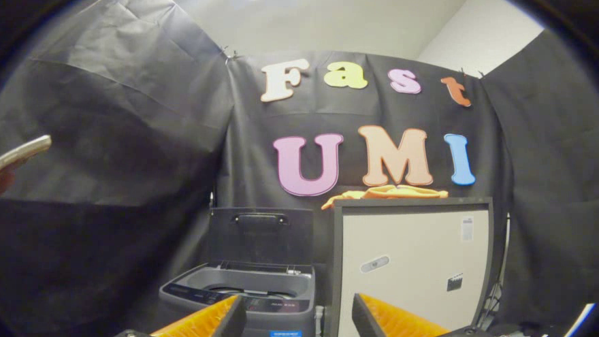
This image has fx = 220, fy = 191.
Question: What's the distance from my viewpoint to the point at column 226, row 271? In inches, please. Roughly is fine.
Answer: Its depth is about 23 inches.

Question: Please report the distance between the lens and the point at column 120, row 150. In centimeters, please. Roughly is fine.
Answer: About 45 centimeters from the camera.

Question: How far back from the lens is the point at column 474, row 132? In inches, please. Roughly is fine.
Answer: The camera is 36 inches from the point at column 474, row 132.

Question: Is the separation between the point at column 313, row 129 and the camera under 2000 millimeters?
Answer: Yep

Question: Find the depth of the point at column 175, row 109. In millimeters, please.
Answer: Depth: 678 millimeters.

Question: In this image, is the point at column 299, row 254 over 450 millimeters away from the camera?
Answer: Yep

